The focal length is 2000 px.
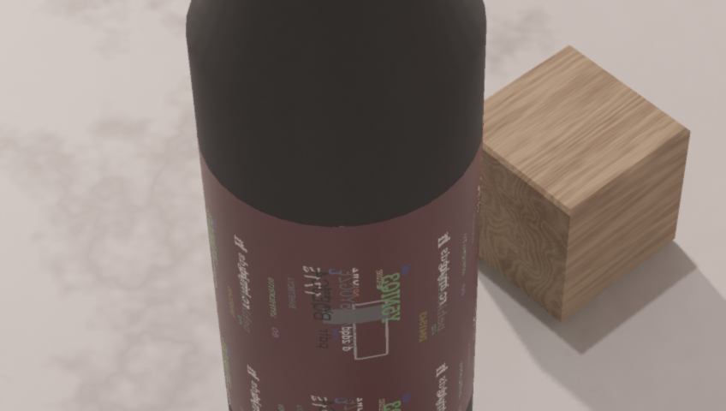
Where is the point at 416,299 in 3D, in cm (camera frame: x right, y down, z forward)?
(1.4, 2.5, 53.4)

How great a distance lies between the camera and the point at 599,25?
0.773 m

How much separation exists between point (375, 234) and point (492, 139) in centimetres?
15.4

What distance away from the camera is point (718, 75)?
75.3 cm

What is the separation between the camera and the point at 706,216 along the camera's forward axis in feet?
2.314

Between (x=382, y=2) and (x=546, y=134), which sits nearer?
(x=382, y=2)

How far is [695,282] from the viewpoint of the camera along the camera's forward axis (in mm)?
685

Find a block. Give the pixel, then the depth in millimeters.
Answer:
(576, 181), 641 millimeters

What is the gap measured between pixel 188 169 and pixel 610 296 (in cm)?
16.0

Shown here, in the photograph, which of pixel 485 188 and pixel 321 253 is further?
pixel 485 188

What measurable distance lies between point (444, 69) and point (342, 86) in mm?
27

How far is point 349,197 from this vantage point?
497 millimetres

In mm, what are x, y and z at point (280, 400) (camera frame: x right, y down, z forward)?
(-23, 55, 567)

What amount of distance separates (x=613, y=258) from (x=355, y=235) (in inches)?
7.34

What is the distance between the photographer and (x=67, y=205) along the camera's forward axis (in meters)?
0.714

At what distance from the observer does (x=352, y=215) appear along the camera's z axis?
1.645 feet

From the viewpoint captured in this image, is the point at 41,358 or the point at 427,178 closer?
the point at 427,178

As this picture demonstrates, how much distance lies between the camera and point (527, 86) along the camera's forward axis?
671 millimetres
